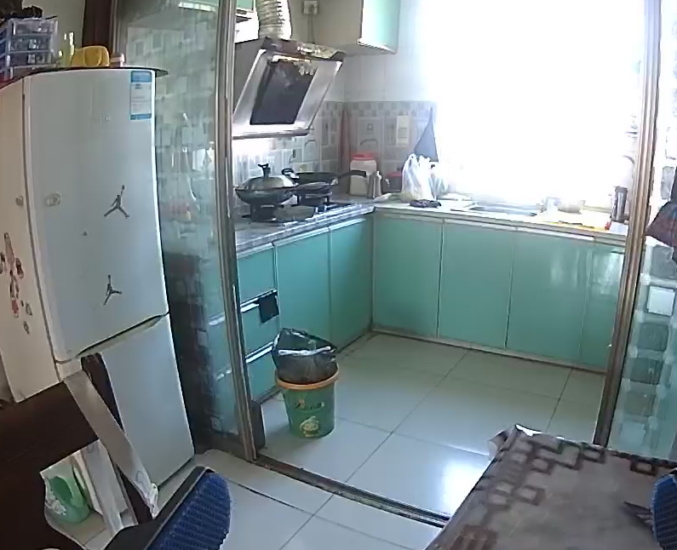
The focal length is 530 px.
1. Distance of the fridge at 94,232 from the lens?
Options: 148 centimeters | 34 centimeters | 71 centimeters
148 centimeters
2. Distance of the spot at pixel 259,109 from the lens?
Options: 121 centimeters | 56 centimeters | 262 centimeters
262 centimeters
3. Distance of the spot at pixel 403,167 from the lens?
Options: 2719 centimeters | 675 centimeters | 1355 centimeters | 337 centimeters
337 centimeters
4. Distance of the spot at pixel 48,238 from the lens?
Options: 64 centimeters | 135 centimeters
135 centimeters
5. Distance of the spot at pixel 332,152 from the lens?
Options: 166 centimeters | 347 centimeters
347 centimeters
